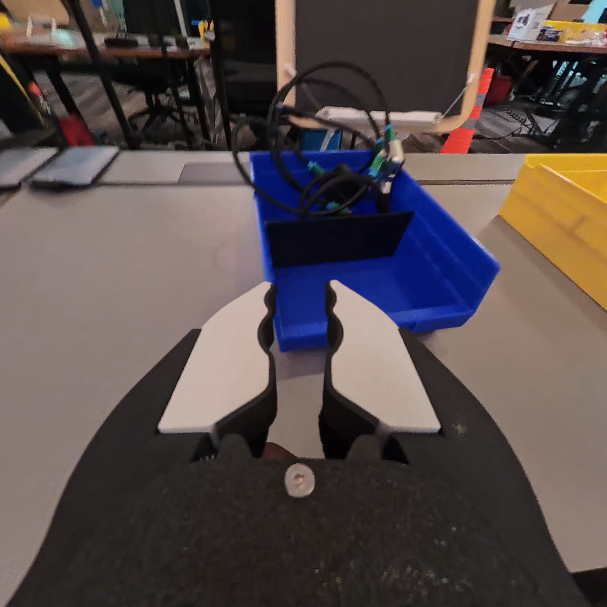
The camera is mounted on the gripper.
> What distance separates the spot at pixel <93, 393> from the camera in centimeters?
24.2 cm
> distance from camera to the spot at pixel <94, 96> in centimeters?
329.1 cm
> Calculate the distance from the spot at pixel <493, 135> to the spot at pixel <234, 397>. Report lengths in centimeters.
410.5 cm
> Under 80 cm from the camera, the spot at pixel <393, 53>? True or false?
True
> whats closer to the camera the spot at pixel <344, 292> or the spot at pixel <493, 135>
The spot at pixel <344, 292>
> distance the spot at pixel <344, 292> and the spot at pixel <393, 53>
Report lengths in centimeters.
50.2 cm
